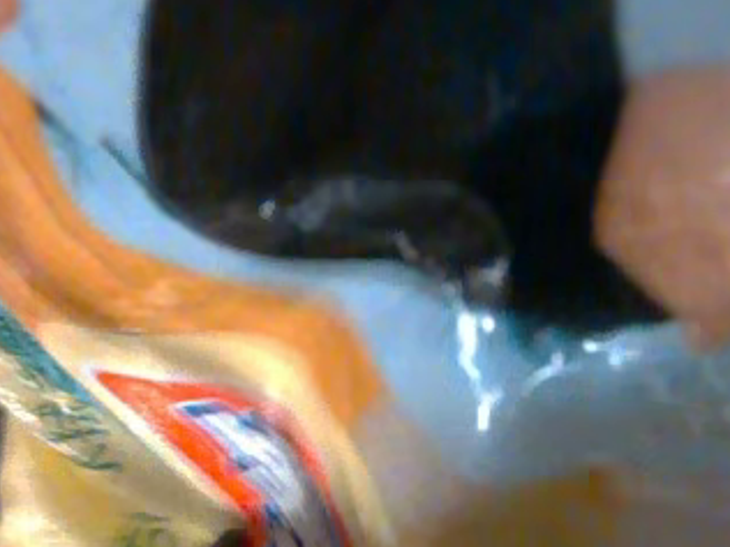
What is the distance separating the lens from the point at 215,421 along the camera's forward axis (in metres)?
0.09

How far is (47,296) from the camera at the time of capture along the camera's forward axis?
0.09 metres

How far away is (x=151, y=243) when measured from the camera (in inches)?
3.63

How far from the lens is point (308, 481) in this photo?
0.09 meters

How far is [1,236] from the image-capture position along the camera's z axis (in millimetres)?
91

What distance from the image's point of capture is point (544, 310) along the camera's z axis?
92mm
